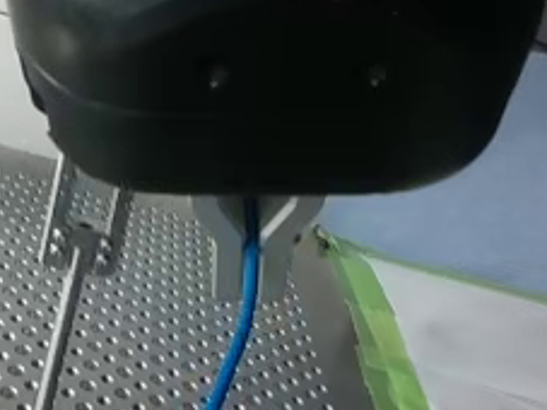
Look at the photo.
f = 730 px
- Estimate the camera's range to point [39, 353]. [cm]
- 40.7 centimetres, roughly.
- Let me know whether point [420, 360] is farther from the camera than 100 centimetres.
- no
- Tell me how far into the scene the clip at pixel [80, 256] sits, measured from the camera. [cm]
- Roughly 29.5 centimetres.
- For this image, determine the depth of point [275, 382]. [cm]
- Close to 46.5 centimetres.
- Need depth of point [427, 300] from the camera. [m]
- About 0.675 metres from the camera.
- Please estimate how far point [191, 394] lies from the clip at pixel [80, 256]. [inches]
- About 6.2 inches.
